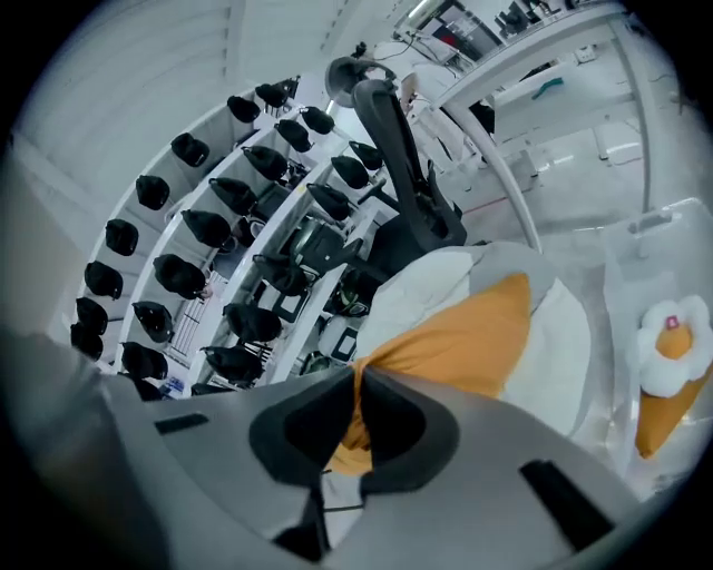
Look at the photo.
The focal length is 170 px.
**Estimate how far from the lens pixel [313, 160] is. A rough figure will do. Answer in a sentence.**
Seen from the camera, pixel [313, 160] lies at a depth of 130 cm.

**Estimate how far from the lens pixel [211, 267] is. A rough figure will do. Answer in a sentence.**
Seen from the camera, pixel [211, 267] lies at a depth of 106 cm.

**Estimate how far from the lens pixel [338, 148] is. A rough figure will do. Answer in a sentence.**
Seen from the camera, pixel [338, 148] lies at a depth of 91 cm.

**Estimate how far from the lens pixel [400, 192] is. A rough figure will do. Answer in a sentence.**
Seen from the camera, pixel [400, 192] lies at a depth of 45 cm.

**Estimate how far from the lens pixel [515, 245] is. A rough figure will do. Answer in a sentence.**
Seen from the camera, pixel [515, 245] lies at a depth of 39 cm.

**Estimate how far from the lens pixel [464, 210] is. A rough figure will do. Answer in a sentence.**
Seen from the camera, pixel [464, 210] lies at a depth of 119 cm.

